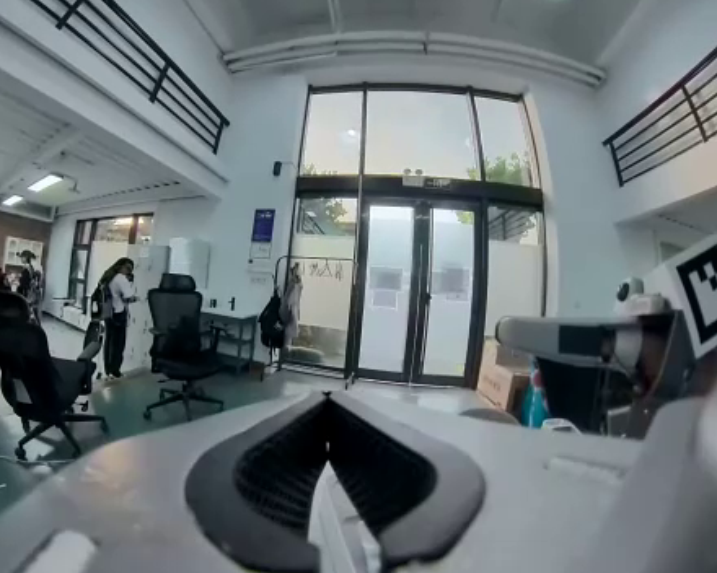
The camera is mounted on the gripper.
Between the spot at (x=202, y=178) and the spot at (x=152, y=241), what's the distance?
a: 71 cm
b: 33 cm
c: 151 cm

c: 151 cm

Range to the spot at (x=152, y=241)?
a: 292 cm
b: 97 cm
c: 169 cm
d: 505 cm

a: 292 cm

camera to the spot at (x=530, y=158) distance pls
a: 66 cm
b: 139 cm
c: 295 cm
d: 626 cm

c: 295 cm

